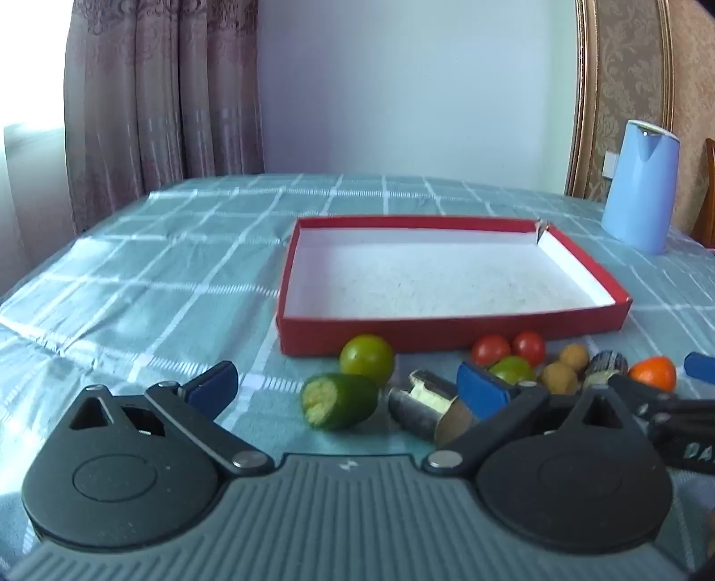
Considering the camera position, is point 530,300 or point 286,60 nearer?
point 530,300

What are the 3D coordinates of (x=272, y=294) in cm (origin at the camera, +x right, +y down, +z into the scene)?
(-6.8, 1.1, 29.4)

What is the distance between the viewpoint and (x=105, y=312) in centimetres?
25.7

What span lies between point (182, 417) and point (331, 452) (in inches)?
3.98

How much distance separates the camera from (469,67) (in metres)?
0.930

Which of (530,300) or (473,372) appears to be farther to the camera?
(530,300)

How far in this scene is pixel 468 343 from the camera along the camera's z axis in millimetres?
223

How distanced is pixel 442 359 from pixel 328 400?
101 mm

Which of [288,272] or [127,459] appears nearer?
[127,459]

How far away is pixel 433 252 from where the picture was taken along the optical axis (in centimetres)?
36.9

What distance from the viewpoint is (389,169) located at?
4.010 ft

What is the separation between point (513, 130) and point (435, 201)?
2.405 ft

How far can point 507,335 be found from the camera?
220 mm

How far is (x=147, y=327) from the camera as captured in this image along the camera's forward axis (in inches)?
9.60

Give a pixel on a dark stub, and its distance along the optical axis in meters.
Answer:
(428, 409), 0.152 meters

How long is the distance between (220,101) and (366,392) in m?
1.290

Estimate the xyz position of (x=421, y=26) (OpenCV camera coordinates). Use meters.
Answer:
(0.261, -0.913, 0.904)

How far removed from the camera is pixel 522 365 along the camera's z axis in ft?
0.589
